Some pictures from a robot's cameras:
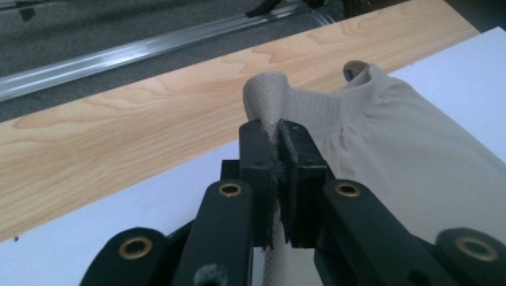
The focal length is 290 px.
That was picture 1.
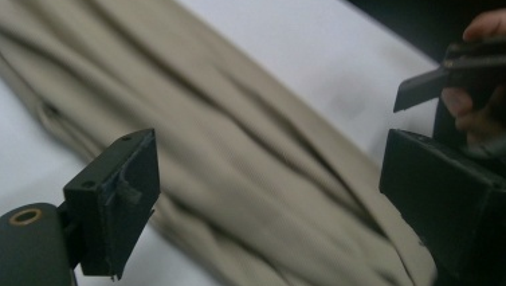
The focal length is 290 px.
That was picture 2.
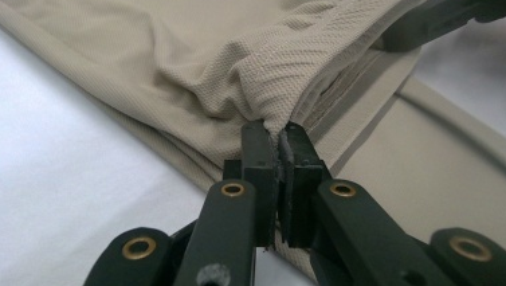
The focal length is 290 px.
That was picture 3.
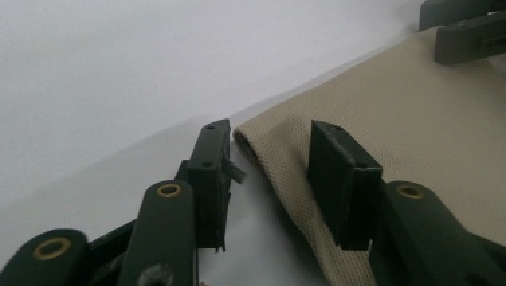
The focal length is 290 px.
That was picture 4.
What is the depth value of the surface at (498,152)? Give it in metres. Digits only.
0.170
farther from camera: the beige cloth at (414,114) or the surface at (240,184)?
beige cloth at (414,114)
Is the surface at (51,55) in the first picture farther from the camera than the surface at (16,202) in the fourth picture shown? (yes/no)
Yes.
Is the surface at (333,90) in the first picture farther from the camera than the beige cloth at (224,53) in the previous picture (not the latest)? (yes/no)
Yes.
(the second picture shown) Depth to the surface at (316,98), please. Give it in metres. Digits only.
0.261
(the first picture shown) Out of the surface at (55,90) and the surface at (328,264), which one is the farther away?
surface at (55,90)
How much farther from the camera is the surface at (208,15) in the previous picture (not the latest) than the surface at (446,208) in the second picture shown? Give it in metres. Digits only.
0.099
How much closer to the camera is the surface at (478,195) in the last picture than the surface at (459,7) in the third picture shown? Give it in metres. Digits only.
0.023
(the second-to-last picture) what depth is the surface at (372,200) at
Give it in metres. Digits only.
0.068
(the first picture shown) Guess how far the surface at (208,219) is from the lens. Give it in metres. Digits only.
0.063
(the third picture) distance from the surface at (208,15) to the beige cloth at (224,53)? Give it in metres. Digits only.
0.075
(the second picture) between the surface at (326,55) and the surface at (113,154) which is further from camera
surface at (326,55)
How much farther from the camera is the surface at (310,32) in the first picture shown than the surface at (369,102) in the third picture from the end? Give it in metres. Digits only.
0.059
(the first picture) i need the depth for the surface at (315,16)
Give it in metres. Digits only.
1.445
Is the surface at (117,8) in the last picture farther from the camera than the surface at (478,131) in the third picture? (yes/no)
No.
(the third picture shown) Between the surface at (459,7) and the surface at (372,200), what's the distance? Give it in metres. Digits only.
0.158
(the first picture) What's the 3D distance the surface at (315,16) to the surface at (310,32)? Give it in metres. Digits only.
1.211
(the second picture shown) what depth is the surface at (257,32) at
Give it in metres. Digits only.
0.295
